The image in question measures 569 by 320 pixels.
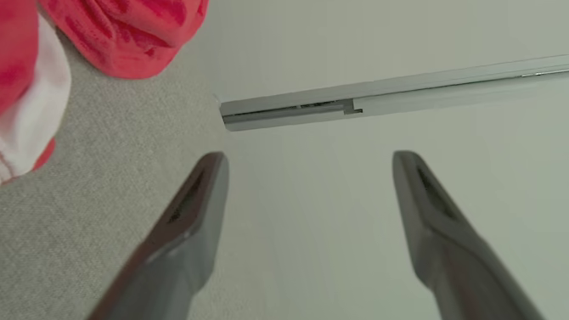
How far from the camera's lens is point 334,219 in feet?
3.077

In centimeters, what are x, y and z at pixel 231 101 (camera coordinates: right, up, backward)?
(-10.0, 11.3, -80.2)

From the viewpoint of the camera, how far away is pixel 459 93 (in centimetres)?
74.1

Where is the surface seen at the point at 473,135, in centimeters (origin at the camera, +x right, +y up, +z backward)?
(37.1, 4.7, -78.3)

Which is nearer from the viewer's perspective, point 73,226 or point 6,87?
point 6,87

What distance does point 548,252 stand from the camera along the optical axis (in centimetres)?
91.9

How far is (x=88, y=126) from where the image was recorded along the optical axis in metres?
0.211

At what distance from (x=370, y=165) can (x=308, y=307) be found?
472 millimetres

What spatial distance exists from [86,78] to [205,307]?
17.9 cm

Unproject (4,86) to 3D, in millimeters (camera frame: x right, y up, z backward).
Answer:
(-83, 22, -127)

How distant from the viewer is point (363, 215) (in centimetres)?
92.4

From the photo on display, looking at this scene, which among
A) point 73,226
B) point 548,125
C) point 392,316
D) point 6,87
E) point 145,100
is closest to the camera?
point 6,87

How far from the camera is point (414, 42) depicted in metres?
0.698

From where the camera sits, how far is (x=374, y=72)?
738 mm

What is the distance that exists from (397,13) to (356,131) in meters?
0.241

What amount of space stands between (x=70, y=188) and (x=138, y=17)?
85 mm

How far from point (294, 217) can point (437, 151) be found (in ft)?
1.139

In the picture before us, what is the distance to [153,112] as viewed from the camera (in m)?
0.275

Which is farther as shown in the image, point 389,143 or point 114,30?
point 389,143

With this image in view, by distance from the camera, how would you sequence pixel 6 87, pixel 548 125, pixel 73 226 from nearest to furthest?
1. pixel 6 87
2. pixel 73 226
3. pixel 548 125

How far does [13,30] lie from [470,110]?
0.769 metres

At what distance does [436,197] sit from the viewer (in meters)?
0.090

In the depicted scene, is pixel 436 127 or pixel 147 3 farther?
pixel 436 127
